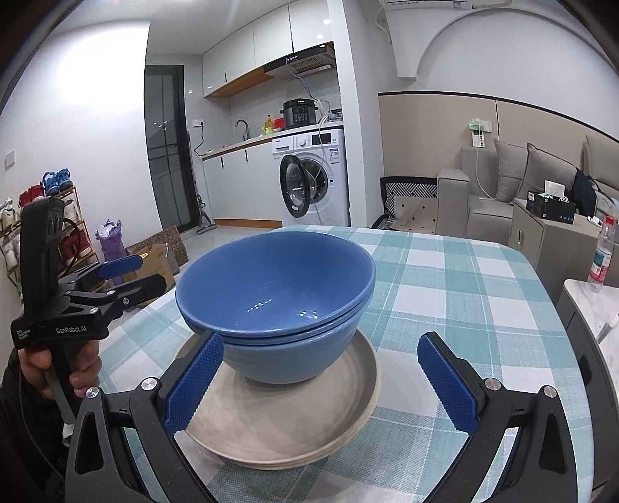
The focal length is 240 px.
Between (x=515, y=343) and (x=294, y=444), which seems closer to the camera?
(x=294, y=444)

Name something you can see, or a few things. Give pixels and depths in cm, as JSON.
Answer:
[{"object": "plates", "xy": [286, 418], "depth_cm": 17.4}, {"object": "bowls", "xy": [275, 294], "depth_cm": 25.9}]

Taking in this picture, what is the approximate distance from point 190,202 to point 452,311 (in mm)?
2841

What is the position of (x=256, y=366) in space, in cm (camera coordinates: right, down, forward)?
(-4.3, 6.5, 14.4)

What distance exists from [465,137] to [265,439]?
6.985 feet

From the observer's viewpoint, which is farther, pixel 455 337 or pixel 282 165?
pixel 282 165

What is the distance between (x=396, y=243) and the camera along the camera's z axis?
0.515 m

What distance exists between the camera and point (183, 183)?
227.2 cm

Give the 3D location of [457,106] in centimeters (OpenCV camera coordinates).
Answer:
(110.0, -130.5, 134.3)

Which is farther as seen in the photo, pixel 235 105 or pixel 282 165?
pixel 235 105

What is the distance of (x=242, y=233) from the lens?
7.510 ft

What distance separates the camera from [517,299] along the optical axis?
11.04 inches

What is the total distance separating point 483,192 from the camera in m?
1.439

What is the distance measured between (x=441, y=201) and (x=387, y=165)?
949 millimetres

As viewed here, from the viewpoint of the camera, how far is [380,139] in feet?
5.801

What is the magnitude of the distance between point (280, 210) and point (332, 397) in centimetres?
195.5

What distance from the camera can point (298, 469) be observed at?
0.136m

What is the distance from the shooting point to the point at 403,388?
199 millimetres
